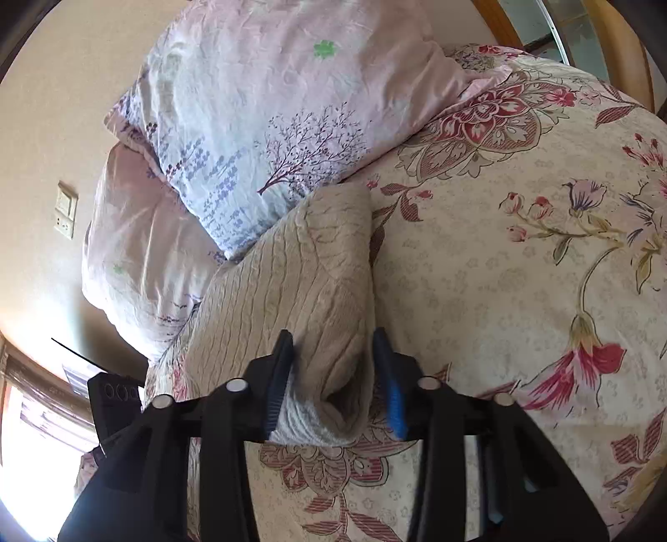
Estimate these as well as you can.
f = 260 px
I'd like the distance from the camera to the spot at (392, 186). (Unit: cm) ~22.8 cm
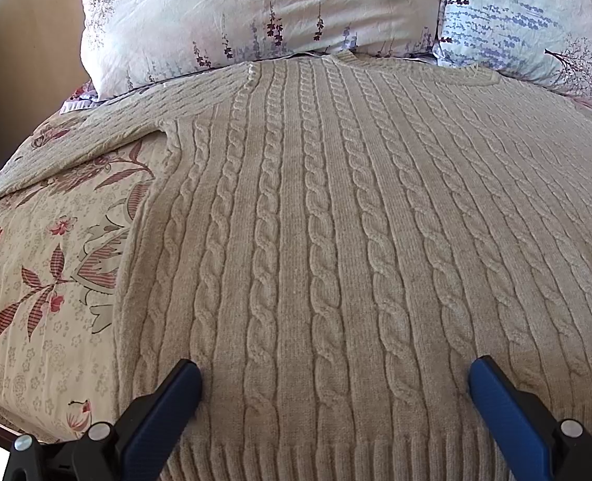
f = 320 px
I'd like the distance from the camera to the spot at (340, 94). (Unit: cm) ~27.7 cm
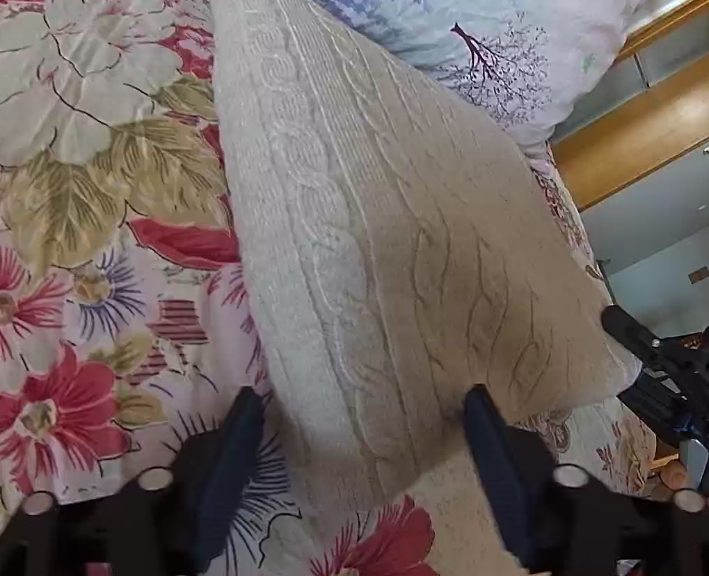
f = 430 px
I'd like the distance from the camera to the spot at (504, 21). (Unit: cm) ~25.7 cm
